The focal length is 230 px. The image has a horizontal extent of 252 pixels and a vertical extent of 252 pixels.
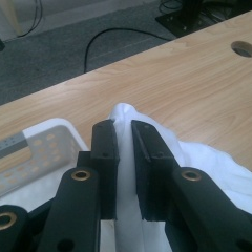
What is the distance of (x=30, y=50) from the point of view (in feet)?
4.395

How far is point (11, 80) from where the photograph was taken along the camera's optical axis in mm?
1188

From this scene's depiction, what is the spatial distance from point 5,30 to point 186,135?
1.542 meters

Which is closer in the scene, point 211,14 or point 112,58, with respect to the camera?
point 112,58

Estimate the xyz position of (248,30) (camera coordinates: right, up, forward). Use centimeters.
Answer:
(25.3, 20.0, 50.1)

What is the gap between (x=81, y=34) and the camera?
1.481 m

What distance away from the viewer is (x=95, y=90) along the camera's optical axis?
0.357 m

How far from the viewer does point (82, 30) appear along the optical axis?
1.502 meters

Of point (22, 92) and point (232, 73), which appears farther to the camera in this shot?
point (22, 92)

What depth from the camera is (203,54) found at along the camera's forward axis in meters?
0.439

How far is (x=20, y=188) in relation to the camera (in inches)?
9.98

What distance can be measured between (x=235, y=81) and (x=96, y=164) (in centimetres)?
39.3

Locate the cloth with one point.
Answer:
(215,162)

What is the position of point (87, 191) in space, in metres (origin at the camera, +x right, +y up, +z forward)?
(-0.011, -0.019, 0.064)

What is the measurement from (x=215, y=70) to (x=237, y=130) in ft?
0.408

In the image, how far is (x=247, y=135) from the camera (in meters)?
0.344

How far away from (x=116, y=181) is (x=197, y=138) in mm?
269

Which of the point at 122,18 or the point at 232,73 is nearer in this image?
the point at 232,73
